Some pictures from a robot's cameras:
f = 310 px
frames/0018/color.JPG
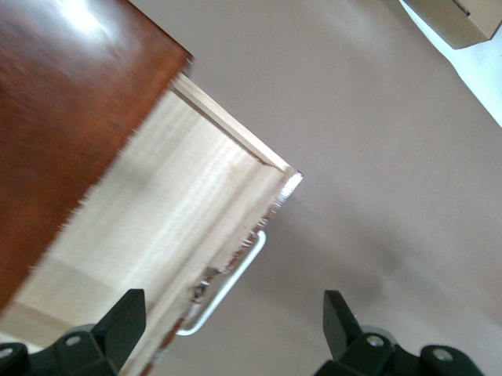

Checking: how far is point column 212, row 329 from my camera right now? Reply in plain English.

I'd say 53.8 centimeters.

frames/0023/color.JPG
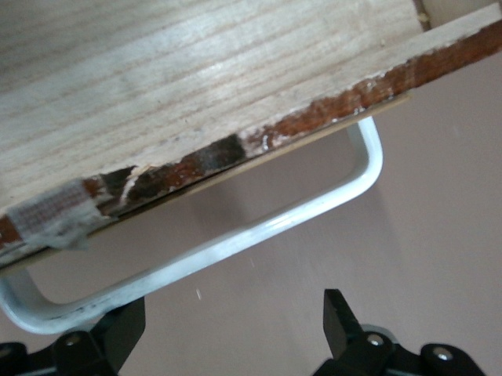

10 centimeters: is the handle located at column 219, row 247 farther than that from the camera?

yes

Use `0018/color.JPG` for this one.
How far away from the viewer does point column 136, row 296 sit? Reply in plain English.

Looks like 14.0 centimeters.

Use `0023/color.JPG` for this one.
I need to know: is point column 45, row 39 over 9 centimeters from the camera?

yes

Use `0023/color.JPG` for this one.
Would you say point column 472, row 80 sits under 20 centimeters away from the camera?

no

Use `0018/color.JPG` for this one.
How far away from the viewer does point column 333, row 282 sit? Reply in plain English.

Looks like 57.9 centimeters.

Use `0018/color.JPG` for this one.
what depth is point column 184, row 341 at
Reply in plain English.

Point column 184, row 341 sits about 52.9 centimeters away.

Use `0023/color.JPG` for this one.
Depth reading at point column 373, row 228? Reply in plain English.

Around 28.7 centimeters.

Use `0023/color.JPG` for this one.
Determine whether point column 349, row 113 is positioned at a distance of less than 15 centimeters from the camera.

yes

